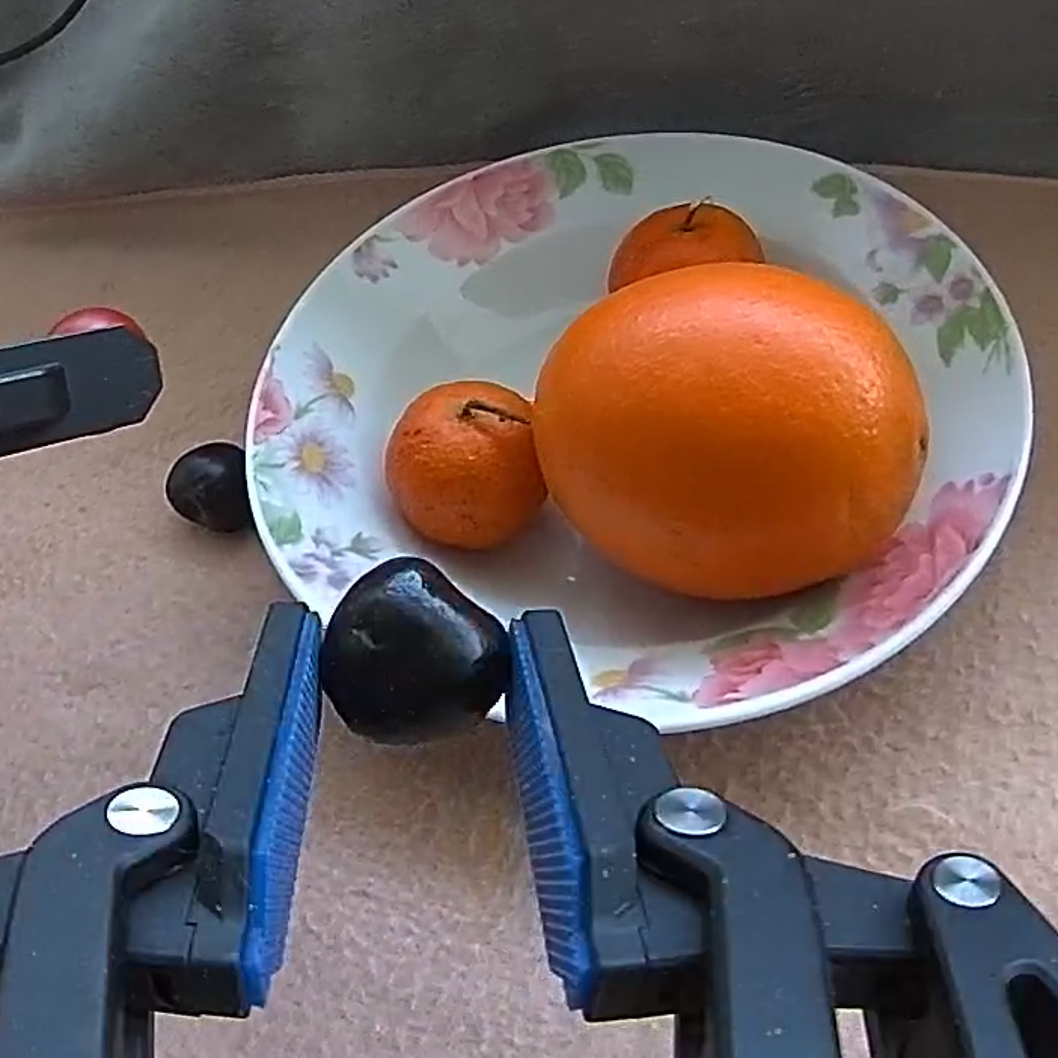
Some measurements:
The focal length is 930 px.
in the image, relative to the small tangerine at x=466, y=463, is the large orange at x=730, y=430 left or right? -> right
So if the dark plum-like fruit at x=410, y=671 were to go to where the large orange at x=730, y=430 is, what's that move in the camera's left/right, up/down and forward/back? Answer in centimetres. Positive means right and up and forward. -> [5.4, 2.9, 3.5]
Is the dark plum-like fruit at x=410, y=671 at a larger or smaller distance from the camera than the small tangerine at x=466, y=463? Say farther or closer. -> closer
Would a 5 centimeters gap between the fingers be too small for the dark plum-like fruit at x=410, y=671? Write 1 for yes and 0 for no. -> 0
